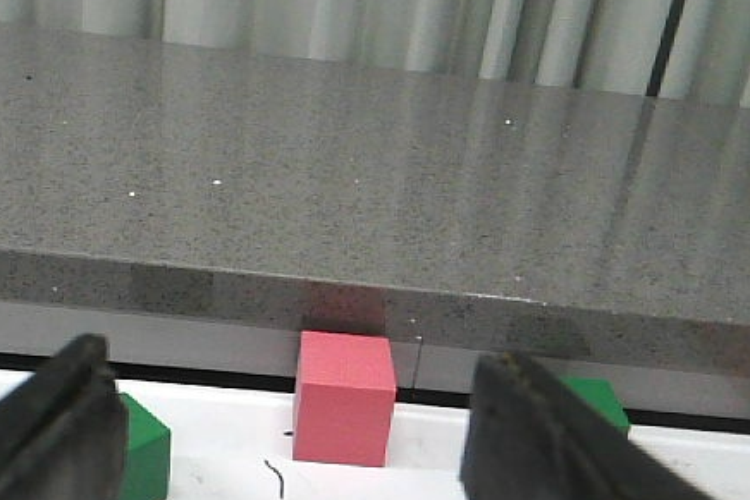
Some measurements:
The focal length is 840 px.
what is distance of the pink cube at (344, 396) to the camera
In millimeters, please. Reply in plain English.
From where the picture was taken, the pink cube at (344, 396) is about 520 millimeters away.
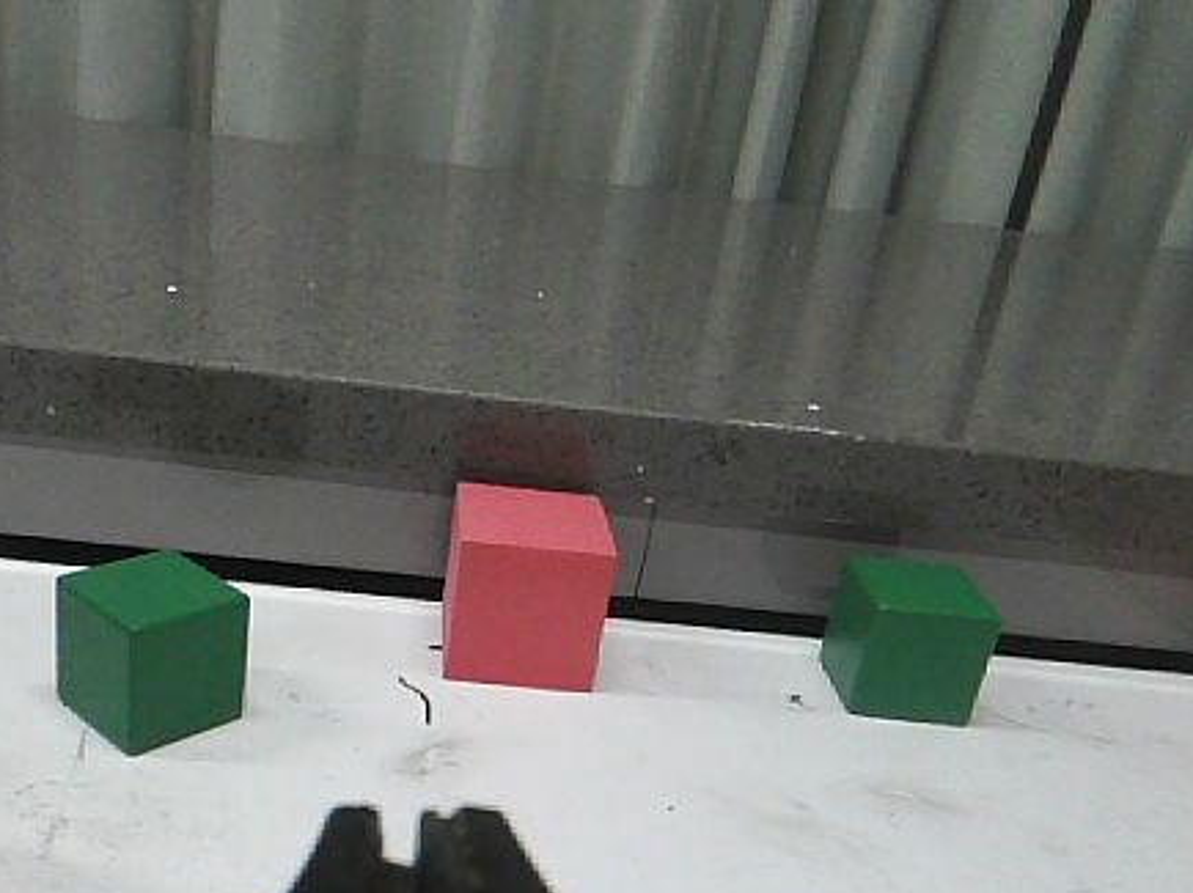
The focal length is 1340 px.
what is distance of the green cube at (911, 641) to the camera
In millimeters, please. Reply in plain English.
From where the picture was taken, the green cube at (911, 641) is about 524 millimeters away.
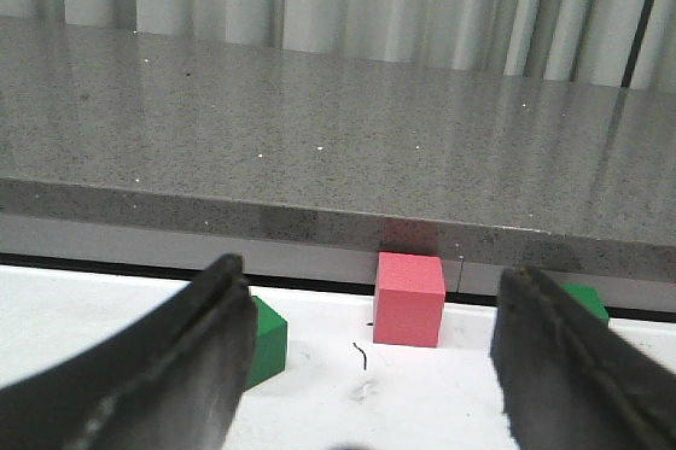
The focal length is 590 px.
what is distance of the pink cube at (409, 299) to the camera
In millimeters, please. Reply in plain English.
From where the picture was taken, the pink cube at (409, 299) is about 522 millimeters away.
